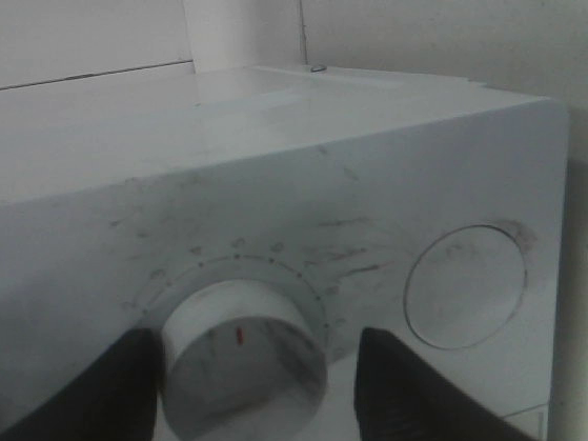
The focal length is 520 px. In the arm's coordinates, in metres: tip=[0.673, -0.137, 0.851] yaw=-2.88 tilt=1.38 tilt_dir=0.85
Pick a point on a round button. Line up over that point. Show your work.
Round button: at (464, 284)
Going straight down, the gripper lands at: (252, 368)
Error right in the picture ≈ -0.011 m, after correcting for the viewing angle (in raw pixels, the point is right of the landing spot)
Error up in the picture ≈ -0.002 m
Picture right, in the arm's axes = (cos(yaw), sin(yaw)) = (cos(-2.88), sin(-2.88)) = (-0.966, -0.259)
Picture up, in the arm's axes = (-sin(yaw), cos(yaw)) = (0.259, -0.966)
Move = error right · picture right + error up · picture up = -0.011 · (-0.966, -0.259) + (-0.002) · (0.259, -0.966) = (0.010, 0.005) m
Target = tip + move = (0.673, -0.137) + (0.010, 0.005) = (0.683, -0.132) m
Length of the move = √(0.010² + 0.005²) = 0.011 m
Lined up before moving (within 0.02 m)? 0.011 < 0.02, so yes
